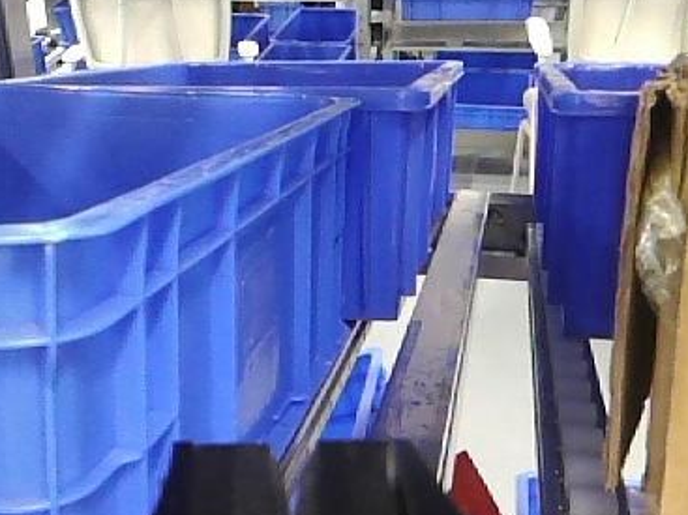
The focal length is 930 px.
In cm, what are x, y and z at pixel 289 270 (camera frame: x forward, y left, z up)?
(47.9, 2.8, -0.7)

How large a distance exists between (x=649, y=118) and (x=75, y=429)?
211 mm

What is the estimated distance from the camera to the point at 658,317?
1.076 feet

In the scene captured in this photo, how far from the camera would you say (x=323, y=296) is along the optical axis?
56.5 cm

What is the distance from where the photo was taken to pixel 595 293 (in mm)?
635

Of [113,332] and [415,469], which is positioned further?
[113,332]

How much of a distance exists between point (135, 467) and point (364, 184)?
37.3 centimetres

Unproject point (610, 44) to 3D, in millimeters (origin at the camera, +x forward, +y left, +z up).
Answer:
(2069, -578, 467)

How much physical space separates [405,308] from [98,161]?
24.7 cm

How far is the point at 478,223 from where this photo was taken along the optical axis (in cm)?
88.7

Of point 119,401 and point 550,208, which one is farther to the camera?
point 550,208

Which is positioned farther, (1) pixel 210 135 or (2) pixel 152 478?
(1) pixel 210 135

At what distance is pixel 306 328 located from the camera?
1.678 ft

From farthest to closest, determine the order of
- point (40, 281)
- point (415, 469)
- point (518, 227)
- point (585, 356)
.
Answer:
point (518, 227)
point (585, 356)
point (40, 281)
point (415, 469)

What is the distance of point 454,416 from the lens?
50.6cm

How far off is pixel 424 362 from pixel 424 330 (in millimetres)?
55

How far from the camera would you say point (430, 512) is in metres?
0.097

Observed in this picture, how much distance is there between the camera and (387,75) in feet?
2.680

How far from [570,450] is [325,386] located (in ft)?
0.478

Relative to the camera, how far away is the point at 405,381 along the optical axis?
51.9 cm

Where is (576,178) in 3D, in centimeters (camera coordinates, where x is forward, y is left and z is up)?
(62.4, -15.3, 5.2)

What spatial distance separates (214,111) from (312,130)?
167 millimetres

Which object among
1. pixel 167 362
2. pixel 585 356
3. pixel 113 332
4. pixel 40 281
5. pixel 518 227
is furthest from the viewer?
pixel 518 227
